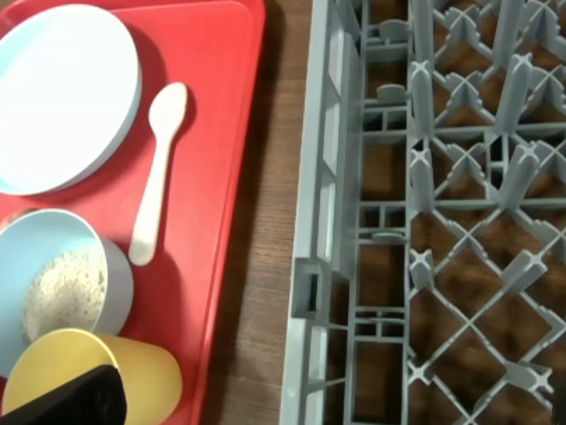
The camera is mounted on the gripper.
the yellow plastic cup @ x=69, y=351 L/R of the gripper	left
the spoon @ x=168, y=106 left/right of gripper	left
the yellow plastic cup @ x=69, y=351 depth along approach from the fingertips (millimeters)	142
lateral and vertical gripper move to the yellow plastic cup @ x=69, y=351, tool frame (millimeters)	left 164, down 112
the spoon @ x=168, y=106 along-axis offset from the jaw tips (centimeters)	31.3
